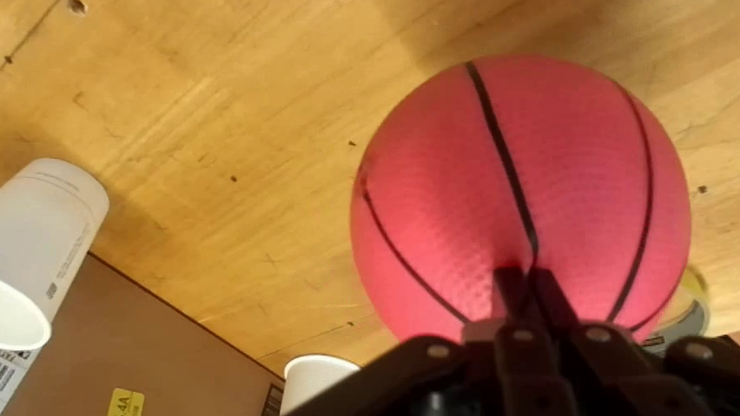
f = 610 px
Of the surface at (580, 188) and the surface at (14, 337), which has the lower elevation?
the surface at (14, 337)

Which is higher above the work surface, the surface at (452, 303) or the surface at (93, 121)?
the surface at (452, 303)

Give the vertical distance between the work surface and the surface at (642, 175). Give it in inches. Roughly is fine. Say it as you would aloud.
six inches

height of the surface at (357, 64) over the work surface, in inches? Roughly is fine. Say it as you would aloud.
zero inches

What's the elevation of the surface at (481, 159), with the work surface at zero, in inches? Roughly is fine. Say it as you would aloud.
six inches

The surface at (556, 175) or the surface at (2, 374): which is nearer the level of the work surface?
the surface at (2, 374)

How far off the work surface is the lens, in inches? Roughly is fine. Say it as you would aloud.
eleven inches

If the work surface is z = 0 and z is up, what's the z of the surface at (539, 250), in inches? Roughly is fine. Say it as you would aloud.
seven inches

